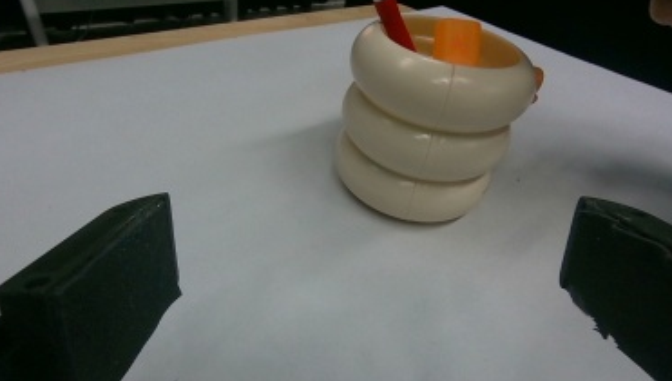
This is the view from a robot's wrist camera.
### quick q: point 479,365 farther from cam than the highlighter seen at 455,44? Answer yes or no.
No

### Find the distance between the highlighter seen at 455,44 and the holder seen at 428,113.
2.6 inches

### does the pen seen at 395,17 sit closer to the lens than point 633,254 does
Answer yes or no.
No

### From where this photo was taken, how far away is the holder seen at 428,113?
7.6 inches

